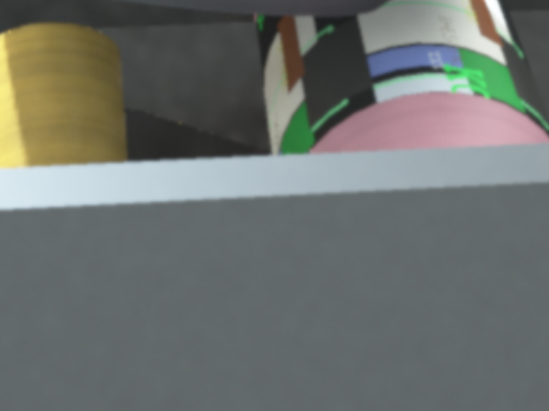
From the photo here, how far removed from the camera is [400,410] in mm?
312

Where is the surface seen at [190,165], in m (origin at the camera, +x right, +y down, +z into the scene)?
(-0.013, -0.006, 0.295)

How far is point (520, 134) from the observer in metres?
0.408

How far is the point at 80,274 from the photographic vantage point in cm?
29.3

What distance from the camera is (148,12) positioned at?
1.934ft

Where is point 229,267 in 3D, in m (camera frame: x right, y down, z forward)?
(-0.007, 0.010, 0.294)

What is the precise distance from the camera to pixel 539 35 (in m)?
0.583

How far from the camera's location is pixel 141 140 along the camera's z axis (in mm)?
517

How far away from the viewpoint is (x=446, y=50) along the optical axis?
43.2 cm

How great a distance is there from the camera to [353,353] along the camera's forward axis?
0.305 meters

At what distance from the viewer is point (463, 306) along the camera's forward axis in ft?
0.988
